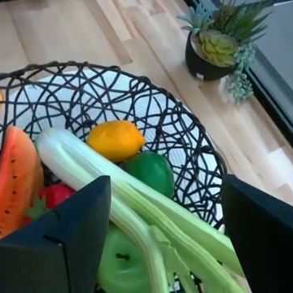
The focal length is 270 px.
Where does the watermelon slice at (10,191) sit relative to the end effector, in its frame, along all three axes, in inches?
Left: 6.0 inches, down: 3.3 inches, forward: 5.7 inches
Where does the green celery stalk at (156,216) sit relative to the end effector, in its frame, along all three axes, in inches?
Left: 0.1 inches, down: 3.6 inches, forward: 4.5 inches
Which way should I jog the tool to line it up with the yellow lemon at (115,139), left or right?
Left
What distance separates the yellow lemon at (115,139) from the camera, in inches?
13.2 inches
